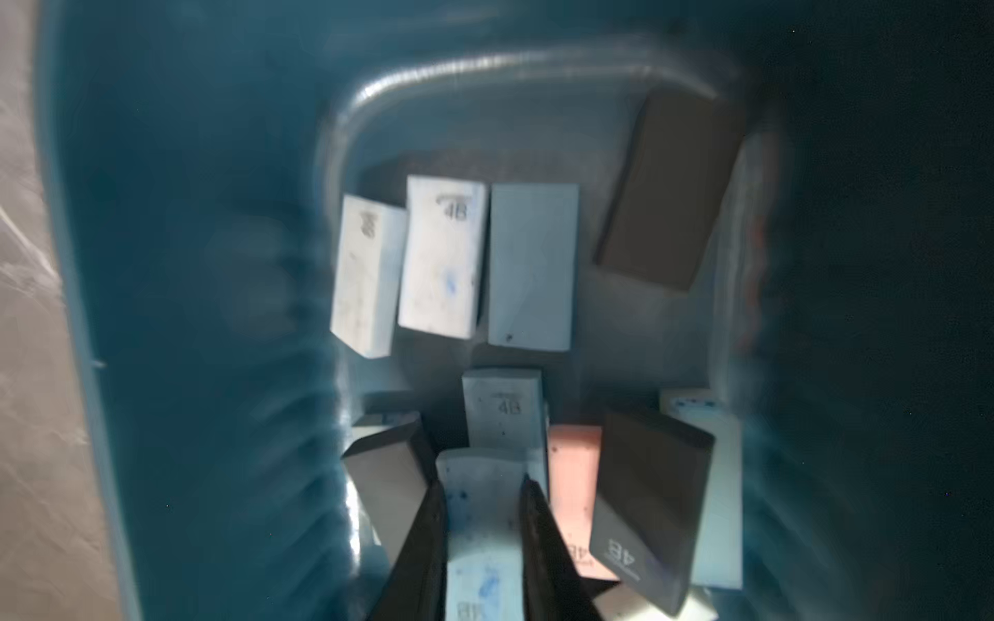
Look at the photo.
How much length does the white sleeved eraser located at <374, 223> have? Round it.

5 centimeters

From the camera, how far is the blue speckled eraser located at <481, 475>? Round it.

9 centimeters

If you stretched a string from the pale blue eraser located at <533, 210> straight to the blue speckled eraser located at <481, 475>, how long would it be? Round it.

7 centimeters

